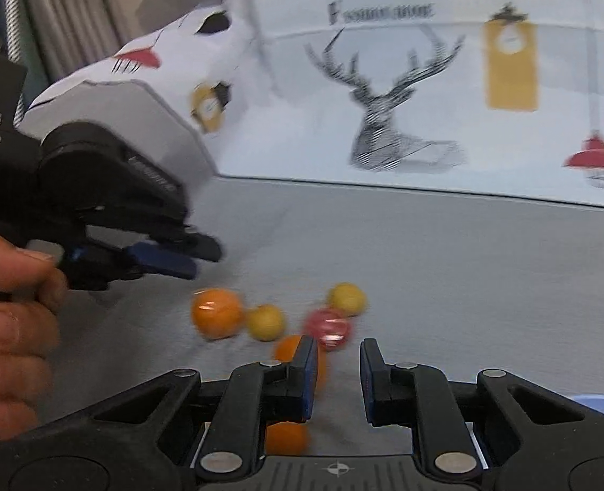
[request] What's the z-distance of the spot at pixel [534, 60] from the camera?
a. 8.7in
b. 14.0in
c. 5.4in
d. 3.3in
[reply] b. 14.0in
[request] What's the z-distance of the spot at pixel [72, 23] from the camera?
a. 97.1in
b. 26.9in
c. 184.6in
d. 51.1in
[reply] b. 26.9in
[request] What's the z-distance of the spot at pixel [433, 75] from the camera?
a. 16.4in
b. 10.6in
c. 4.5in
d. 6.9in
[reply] a. 16.4in
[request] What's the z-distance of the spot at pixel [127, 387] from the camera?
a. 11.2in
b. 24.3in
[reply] a. 11.2in
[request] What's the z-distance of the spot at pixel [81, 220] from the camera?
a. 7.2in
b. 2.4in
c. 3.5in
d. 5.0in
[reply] a. 7.2in
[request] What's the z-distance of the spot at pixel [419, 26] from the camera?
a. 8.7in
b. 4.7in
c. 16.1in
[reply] c. 16.1in
